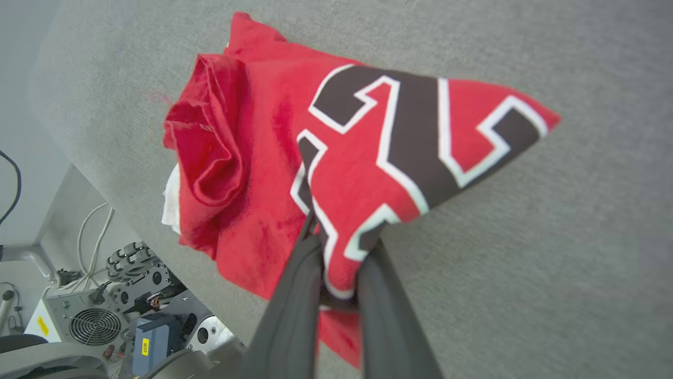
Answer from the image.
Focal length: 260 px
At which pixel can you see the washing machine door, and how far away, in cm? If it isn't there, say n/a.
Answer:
n/a
At which pixel can you see the fan grille, and how far away, in cm? If it isn't there, say n/a.
Answer:
(95, 327), 63.1 centimetres
